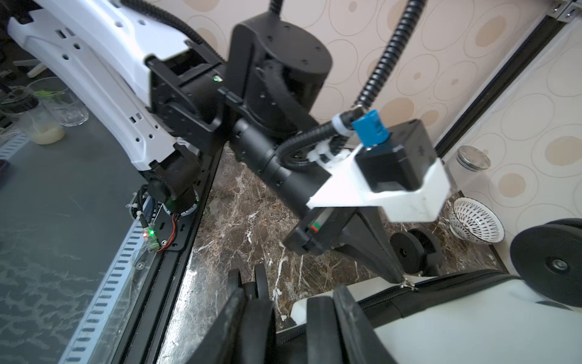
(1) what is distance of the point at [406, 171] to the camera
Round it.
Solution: 10 centimetres.
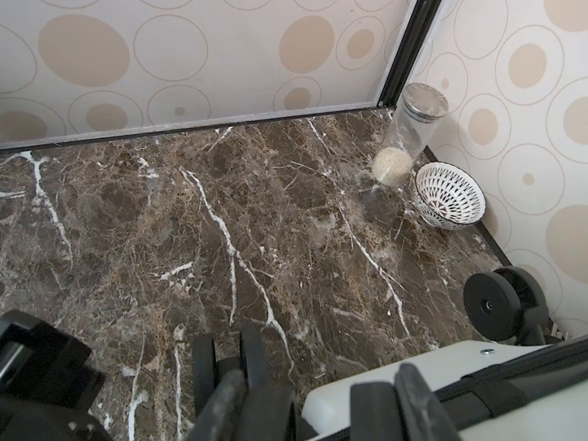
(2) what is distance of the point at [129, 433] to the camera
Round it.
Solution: 36 centimetres.
